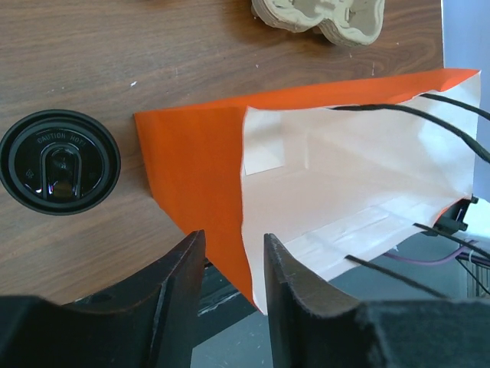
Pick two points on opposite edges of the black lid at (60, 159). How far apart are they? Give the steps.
Actual size ≈ 8.6 cm
Edges: (60, 110), (60, 214)
Apparent size = 214 − 110 = 104 px
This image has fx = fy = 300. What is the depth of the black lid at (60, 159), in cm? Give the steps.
Distance from the camera = focal length × actual size / apparent size = 300 × 8.6 / 104 = 24.8 cm
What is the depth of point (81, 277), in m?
0.358
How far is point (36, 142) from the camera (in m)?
0.230
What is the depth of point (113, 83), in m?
0.342
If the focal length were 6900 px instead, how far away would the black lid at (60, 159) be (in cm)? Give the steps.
Distance from the camera = focal length × actual size / apparent size = 6900 × 8.6 / 104 = 570.6 cm
